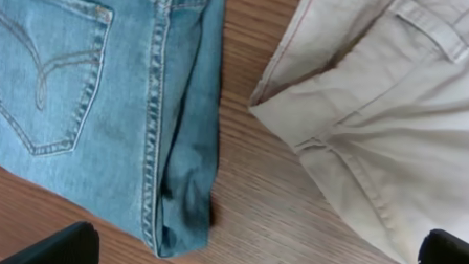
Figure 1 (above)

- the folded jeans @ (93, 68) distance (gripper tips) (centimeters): 21.6
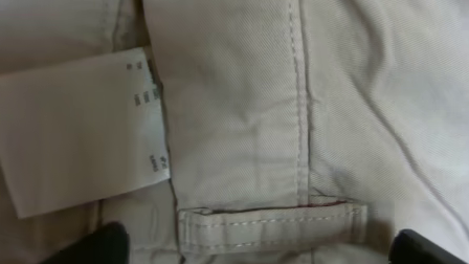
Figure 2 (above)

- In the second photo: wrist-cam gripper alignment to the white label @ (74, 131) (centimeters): 4.9 left / 3.1 up
